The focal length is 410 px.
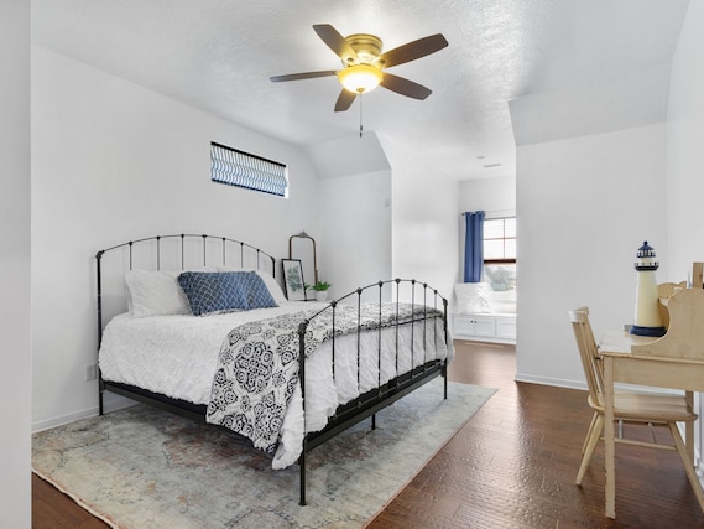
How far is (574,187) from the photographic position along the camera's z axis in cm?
411

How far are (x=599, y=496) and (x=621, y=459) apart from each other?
56cm

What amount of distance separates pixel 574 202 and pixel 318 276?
3.18 m

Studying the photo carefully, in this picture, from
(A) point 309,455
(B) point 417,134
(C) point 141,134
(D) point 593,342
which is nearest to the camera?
(D) point 593,342

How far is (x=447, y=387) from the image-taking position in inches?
153

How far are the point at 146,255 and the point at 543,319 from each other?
3.85 meters

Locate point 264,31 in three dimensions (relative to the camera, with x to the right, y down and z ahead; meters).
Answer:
(-0.58, -1.53, 2.72)

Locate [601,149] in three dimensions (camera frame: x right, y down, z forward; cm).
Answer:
(236, -109, 399)

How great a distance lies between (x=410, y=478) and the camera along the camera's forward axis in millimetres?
2261

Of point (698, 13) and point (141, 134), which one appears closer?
point (698, 13)

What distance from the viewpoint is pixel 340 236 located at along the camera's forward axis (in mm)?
5584

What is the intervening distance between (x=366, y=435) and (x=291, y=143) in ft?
12.2

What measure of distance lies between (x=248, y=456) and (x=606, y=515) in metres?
1.88

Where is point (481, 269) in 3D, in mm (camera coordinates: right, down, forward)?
(2213, 84, 7134)

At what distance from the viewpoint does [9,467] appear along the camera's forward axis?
1279mm

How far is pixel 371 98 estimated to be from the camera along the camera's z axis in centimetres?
390

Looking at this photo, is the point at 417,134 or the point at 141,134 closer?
the point at 141,134

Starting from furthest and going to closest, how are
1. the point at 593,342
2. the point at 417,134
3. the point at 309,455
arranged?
the point at 417,134 → the point at 309,455 → the point at 593,342

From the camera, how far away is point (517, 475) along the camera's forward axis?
2.32 m

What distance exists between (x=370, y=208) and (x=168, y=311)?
2.93 m

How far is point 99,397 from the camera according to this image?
3.20 m

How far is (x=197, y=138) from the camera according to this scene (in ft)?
13.3
